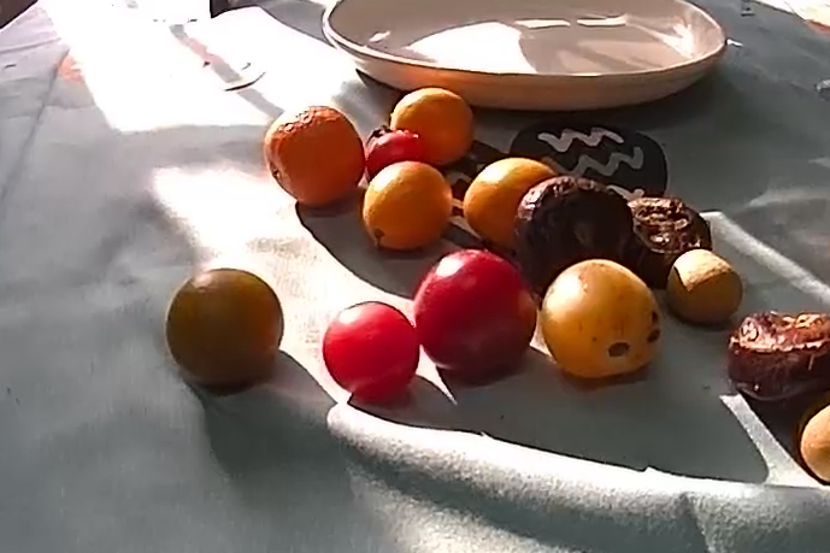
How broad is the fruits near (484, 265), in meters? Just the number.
0.038

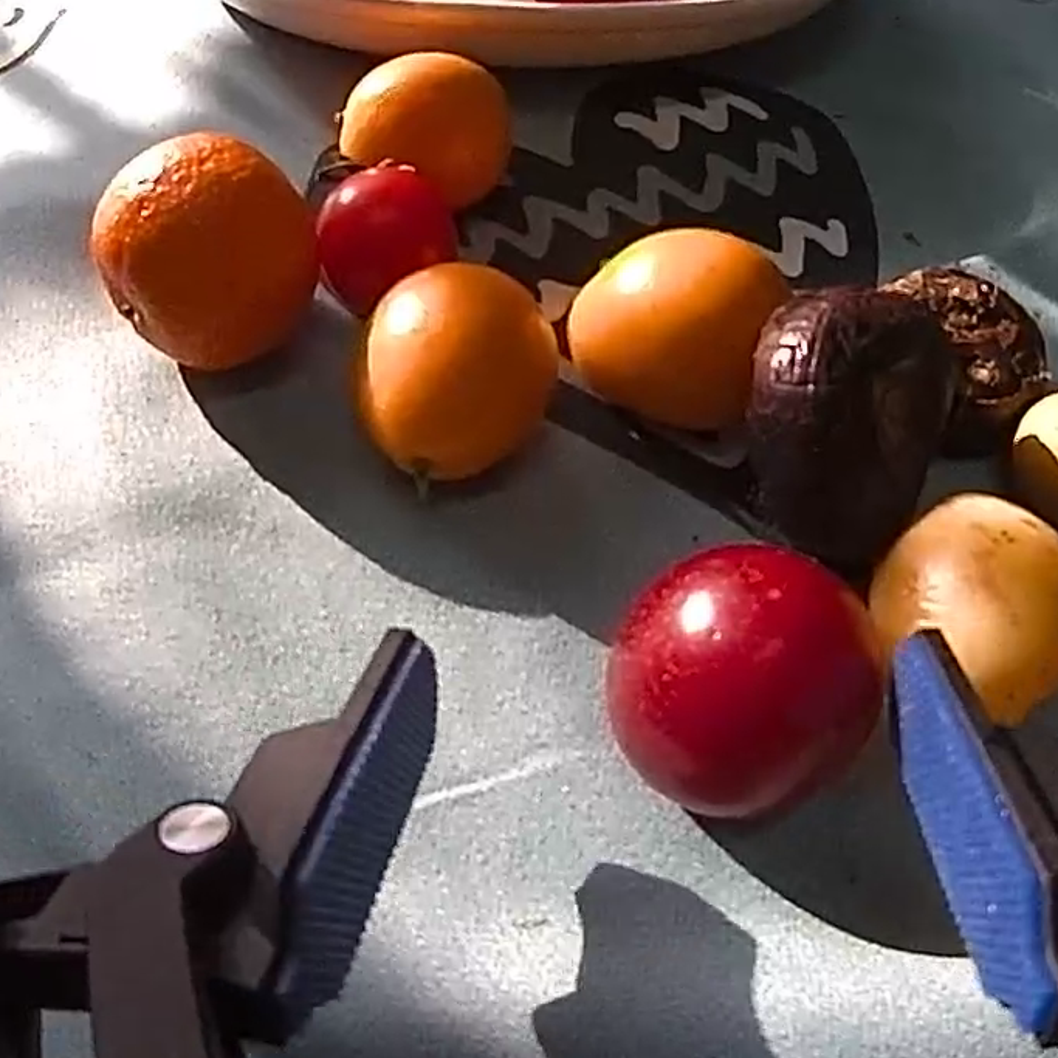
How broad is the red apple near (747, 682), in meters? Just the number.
0.038

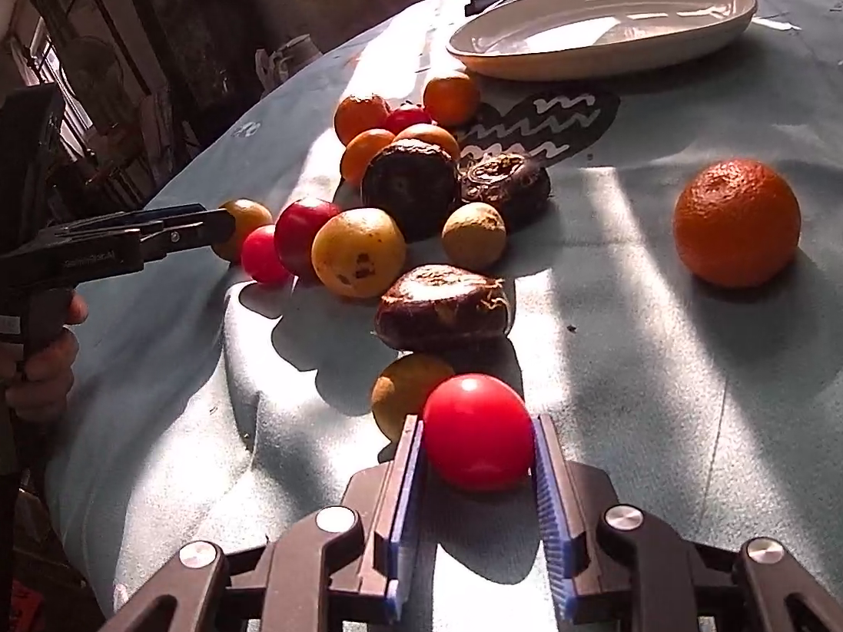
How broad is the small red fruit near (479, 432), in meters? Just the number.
0.026

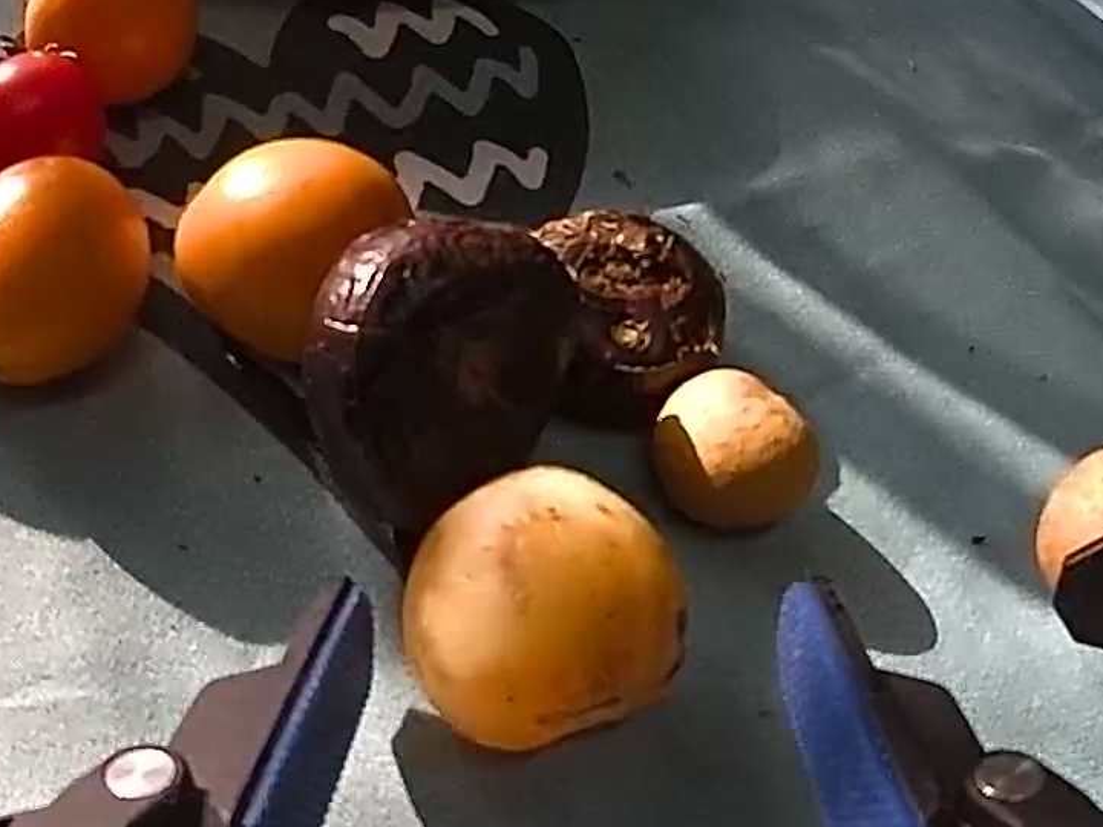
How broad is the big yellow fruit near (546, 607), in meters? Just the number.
0.038

